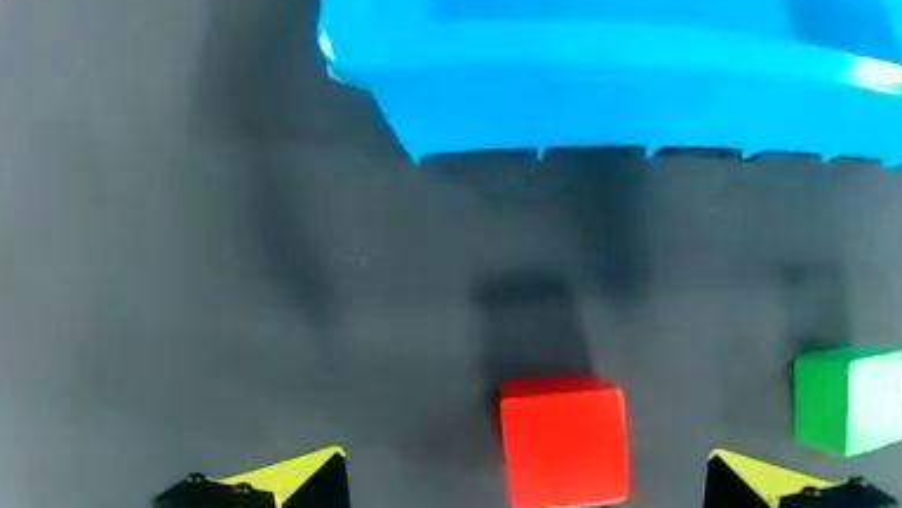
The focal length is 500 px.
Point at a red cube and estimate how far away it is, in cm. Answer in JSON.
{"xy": [567, 419], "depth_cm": 11.3}
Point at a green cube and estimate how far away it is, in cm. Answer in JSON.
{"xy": [849, 389], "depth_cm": 11.7}
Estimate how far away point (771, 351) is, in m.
0.145
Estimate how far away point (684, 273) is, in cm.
14.6
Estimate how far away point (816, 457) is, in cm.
14.2
